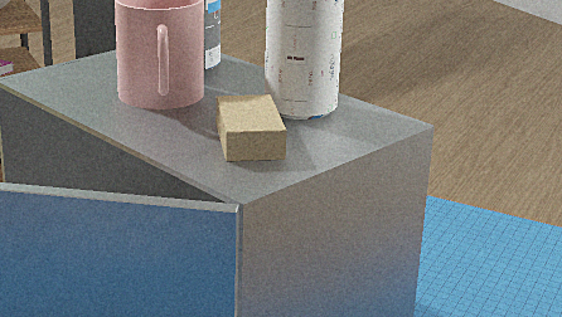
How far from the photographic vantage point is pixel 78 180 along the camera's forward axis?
43.60 inches

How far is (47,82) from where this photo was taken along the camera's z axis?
98.0 cm

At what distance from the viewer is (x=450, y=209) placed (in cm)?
130.1

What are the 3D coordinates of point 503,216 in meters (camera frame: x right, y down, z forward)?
(0.304, 0.080, 1.287)

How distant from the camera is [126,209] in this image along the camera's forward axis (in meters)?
0.73

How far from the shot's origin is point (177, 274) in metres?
0.75

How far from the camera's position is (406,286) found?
0.95m

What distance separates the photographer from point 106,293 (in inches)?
30.13

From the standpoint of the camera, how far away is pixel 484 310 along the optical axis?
1072 mm

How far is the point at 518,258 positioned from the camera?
1.18m
